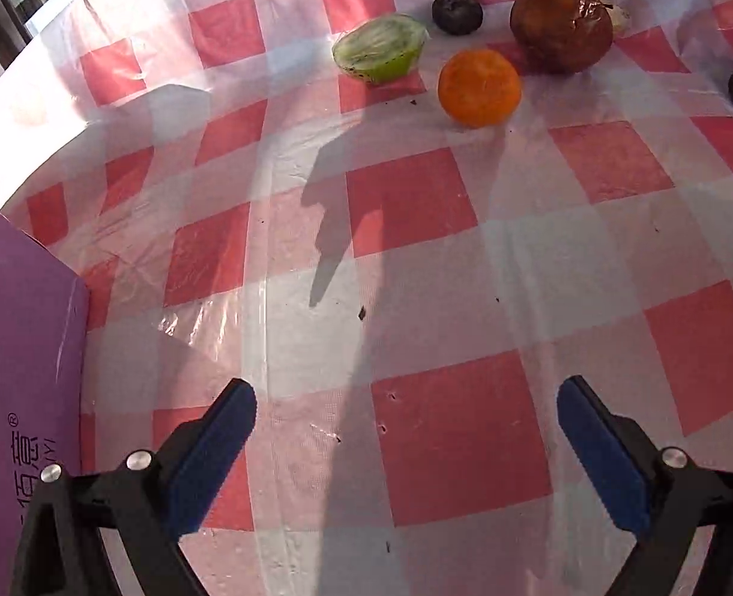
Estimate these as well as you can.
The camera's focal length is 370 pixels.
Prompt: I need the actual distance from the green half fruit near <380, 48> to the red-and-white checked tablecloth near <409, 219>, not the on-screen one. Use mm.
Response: 121 mm

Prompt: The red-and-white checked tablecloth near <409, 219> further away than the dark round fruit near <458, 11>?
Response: no

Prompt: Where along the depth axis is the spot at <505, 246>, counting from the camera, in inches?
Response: 5.7 in

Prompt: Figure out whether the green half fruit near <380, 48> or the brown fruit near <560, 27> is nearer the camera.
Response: the brown fruit

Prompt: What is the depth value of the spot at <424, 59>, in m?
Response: 0.223 m

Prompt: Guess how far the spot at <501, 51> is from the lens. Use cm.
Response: 21.0 cm

